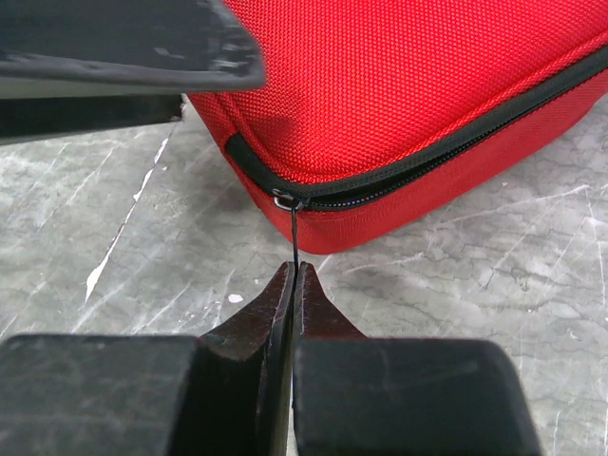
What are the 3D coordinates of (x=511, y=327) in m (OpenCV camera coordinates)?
(0.107, 0.054, 0.198)

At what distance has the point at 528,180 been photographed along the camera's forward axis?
220mm

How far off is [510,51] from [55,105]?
16.5cm

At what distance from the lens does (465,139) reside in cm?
13.0

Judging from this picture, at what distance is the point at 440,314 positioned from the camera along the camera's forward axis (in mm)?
202

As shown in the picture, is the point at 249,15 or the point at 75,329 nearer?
the point at 249,15

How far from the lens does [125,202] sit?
23.4 centimetres

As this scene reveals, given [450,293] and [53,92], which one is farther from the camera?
[450,293]

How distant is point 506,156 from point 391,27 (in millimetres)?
89

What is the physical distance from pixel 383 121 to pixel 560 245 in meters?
0.148

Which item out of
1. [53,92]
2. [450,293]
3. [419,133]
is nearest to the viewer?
[53,92]

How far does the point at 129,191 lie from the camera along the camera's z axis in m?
0.236

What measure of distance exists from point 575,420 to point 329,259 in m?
0.147

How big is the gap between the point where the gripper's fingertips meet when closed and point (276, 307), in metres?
0.052

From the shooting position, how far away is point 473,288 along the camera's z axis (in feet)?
0.672

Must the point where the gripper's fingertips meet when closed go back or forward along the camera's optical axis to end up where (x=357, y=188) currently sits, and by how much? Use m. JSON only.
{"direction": "back", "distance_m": 0.019}

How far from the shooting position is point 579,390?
0.613 feet

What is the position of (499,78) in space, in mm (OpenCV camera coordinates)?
(66, -52, 130)

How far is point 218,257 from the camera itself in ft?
0.721

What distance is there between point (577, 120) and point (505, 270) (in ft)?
0.305

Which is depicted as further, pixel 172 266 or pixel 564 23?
pixel 172 266

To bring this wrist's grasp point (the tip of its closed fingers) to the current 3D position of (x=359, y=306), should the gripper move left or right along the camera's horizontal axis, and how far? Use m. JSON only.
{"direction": "right", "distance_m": 0.032}

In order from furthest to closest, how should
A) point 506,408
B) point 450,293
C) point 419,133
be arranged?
1. point 450,293
2. point 419,133
3. point 506,408

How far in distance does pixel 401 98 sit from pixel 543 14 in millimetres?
61

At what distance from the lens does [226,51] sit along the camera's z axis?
100 millimetres

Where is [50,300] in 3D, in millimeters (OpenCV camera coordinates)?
(-155, 44, 220)

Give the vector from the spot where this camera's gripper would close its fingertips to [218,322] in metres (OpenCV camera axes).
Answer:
(-0.047, 0.036, 0.060)
